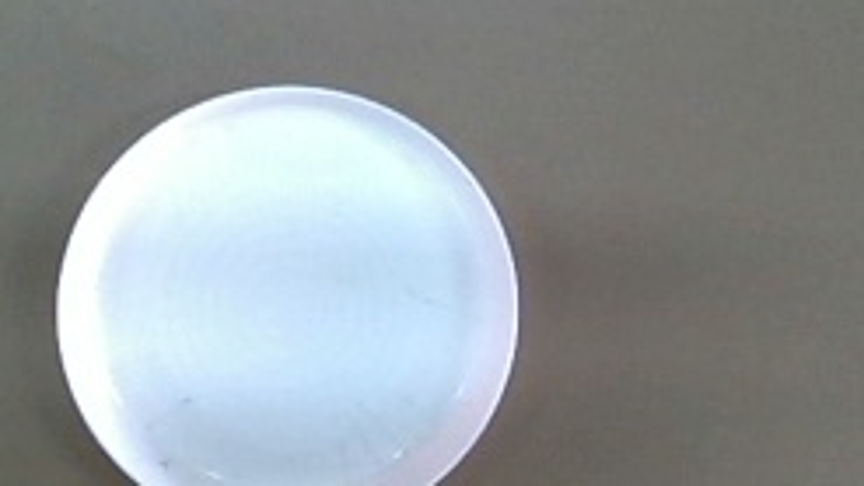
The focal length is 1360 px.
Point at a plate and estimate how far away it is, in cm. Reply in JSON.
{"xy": [285, 291], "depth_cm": 56.0}
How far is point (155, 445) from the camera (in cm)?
56.4
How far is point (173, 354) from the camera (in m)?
0.561
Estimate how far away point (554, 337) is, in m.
0.570
